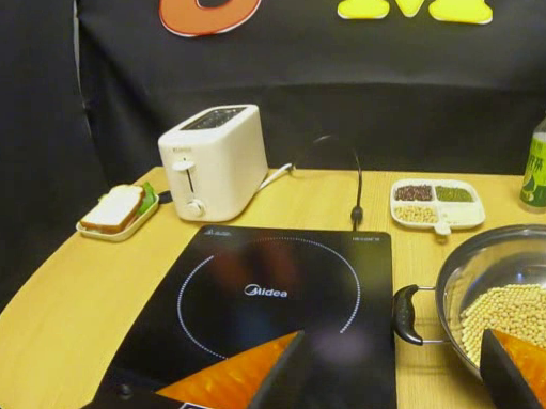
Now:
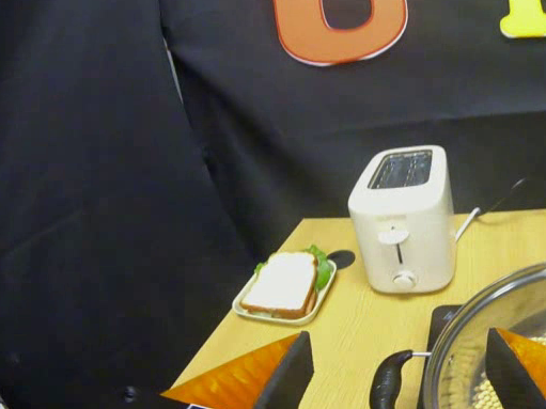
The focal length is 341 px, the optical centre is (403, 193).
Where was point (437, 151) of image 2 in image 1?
[251, 108]
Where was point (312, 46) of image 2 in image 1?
[182, 20]
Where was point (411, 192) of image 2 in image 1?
[205, 133]
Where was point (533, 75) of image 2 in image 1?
[362, 52]
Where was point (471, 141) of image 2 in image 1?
[300, 106]
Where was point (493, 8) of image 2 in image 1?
out of view
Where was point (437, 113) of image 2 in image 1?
[272, 80]
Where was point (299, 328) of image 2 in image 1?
[118, 241]
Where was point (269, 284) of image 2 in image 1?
[104, 208]
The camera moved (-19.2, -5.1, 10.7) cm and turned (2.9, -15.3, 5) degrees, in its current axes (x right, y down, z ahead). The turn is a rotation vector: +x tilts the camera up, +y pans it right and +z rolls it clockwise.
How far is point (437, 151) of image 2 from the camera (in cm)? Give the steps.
In image 1: (251, 108)
Lens distortion: too large to triangulate
Estimated depth ≈ 54.0 cm
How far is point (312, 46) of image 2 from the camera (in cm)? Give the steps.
In image 1: (182, 20)
Lens distortion: too large to triangulate
Estimated depth ≈ 60.4 cm
